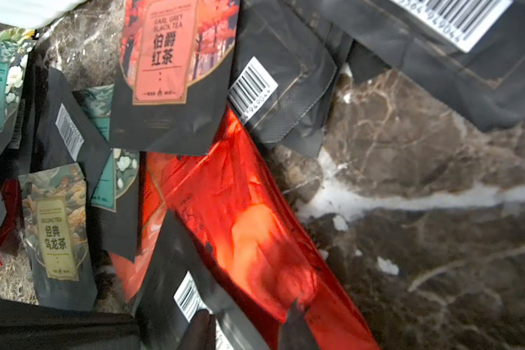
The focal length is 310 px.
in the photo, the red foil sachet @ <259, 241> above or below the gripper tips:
above
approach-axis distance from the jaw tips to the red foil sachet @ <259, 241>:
2.3 cm
